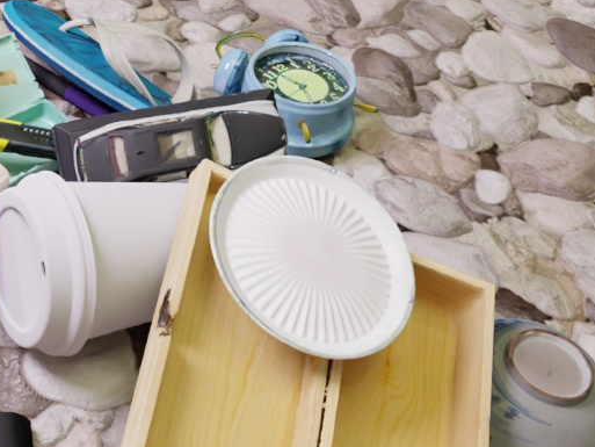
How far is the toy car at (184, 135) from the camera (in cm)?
85.1
